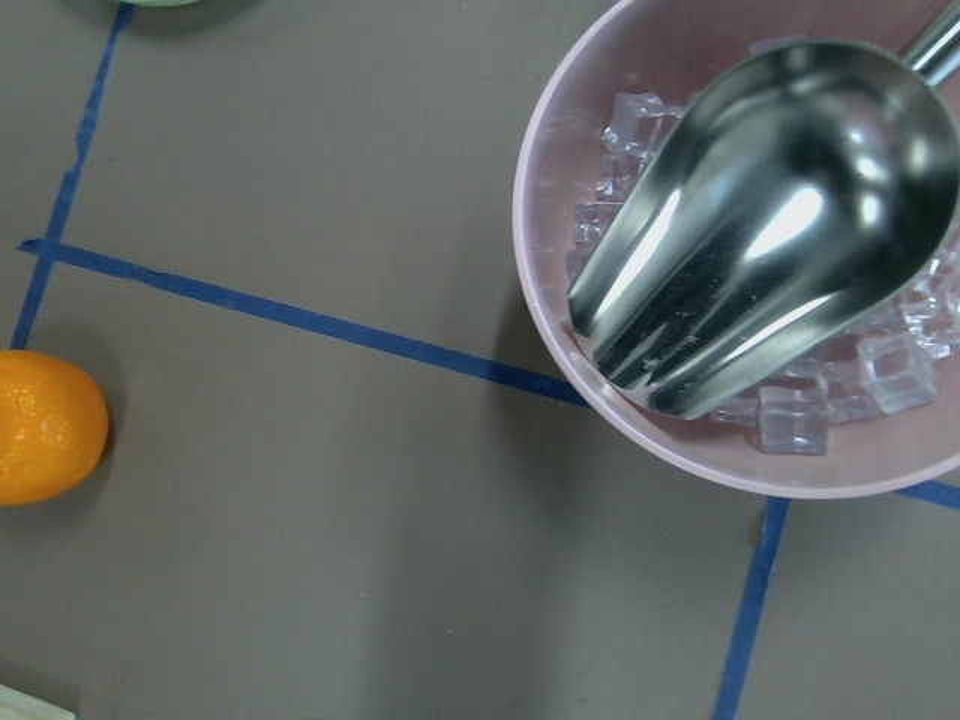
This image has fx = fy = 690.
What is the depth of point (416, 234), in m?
0.361
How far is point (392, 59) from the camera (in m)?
0.370
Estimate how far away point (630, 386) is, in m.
0.285
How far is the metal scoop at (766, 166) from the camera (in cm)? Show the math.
Physical span: about 9.9 cm
Edges: (714, 84), (861, 314)
Apparent span = sqrt((861 - 714)^2 + (314 - 84)^2) = 273 px
Depth = focal length * physical span / apparent span = 690 * 9.9 / 273 = 25.0 cm
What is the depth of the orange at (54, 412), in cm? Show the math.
Physical span: about 6.8 cm
Edges: (54, 357), (54, 495)
Apparent span = 495 - 357 = 138 px
Depth = focal length * physical span / apparent span = 690 * 6.8 / 138 = 34.0 cm
